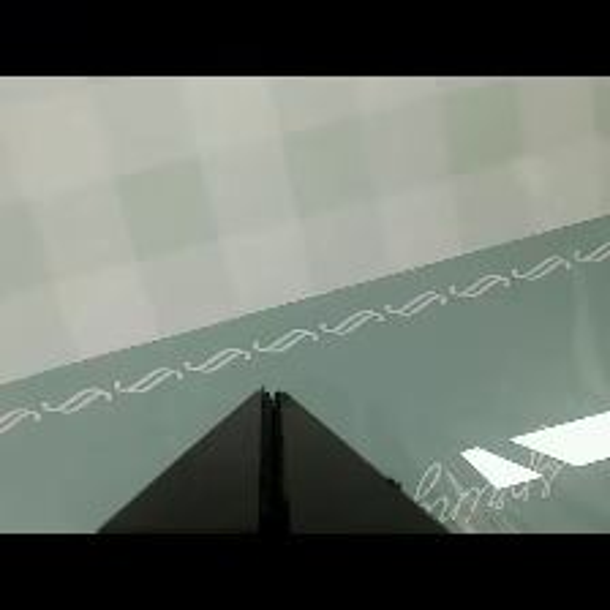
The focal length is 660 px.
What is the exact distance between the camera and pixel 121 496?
327 mm

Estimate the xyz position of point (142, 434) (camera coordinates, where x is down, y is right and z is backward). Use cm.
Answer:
(5.9, -6.9, -32.2)

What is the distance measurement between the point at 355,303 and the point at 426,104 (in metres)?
0.101

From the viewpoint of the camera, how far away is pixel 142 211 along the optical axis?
0.975 feet

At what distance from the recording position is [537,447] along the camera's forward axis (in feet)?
1.197

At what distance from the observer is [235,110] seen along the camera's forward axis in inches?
11.58

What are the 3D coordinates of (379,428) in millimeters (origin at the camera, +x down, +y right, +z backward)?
(60, 50, -344)

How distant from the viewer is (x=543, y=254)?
0.339 m

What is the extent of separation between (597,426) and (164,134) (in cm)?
28.2

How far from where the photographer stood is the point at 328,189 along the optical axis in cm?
31.0

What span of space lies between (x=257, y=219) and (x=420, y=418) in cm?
13.7

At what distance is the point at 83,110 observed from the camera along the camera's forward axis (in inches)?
11.13

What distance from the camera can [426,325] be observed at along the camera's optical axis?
0.336 m

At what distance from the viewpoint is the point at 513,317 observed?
34.4 cm

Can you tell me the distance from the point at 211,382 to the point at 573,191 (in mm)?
208

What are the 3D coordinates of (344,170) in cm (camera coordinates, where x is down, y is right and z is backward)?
(-6.9, 2.9, -31.0)

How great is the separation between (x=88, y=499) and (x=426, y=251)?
8.18 inches

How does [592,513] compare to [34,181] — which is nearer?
[34,181]

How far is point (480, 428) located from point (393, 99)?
0.588 feet
